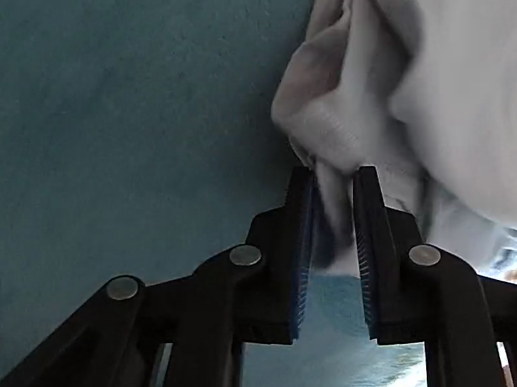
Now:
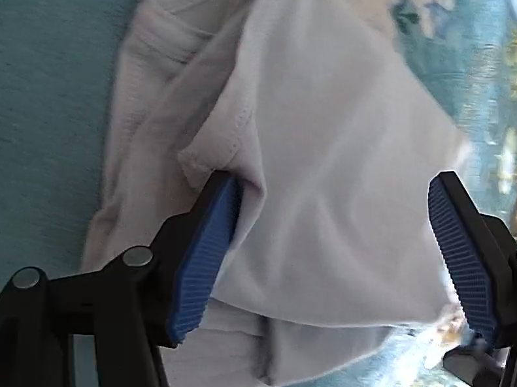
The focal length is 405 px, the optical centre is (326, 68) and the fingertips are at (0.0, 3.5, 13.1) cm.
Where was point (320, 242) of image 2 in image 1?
[488, 129]
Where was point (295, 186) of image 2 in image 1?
[484, 66]
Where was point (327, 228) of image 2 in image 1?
[495, 119]
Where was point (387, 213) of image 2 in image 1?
out of view
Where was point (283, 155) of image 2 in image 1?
[480, 32]
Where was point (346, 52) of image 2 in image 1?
out of view
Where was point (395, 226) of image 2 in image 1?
out of view
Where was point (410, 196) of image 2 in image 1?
out of view
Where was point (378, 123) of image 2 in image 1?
out of view
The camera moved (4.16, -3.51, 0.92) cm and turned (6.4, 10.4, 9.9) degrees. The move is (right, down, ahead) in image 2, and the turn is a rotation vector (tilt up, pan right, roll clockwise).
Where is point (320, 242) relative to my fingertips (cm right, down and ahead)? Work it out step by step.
In image 1: (488, 129)
Lens distortion: too large to triangulate
Estimated depth ~ 15.2 cm
Right of the camera ~ -0.2 cm
Down from the camera ~ 7.0 cm
Offset = (right, down, depth) - fingertips = (-0.2, 7.0, 15.2) - (0.0, 3.5, 13.1) = (-0.2, 3.5, 2.1) cm
Between the fingers? no
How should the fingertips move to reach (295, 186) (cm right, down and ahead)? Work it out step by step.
In image 1: (484, 66)
Lens distortion: small
Corrected for the turn = (484, 66) rotated by (-6.4, -10.4, -9.9) degrees = (406, 90)
Disparity in x = 406 - 295 = 111 px
Pixels from centre = 406 - 326 = 80 px
Depth = (focal length * move right - pixels from centre * move ahead) / disparity = (405 * 4.16 - 80 * 0.92) / 111 = (1684.8 - 73.6) / 111 = 1611.2 / 111 = 14.5 cm
Right of the camera ~ -1.2 cm
Down from the camera ~ 4.4 cm
Offset = (right, down, depth) - fingertips = (-1.2, 4.4, 14.5) - (0.0, 3.5, 13.1) = (-1.2, 0.9, 1.4) cm
Between the fingers? maybe
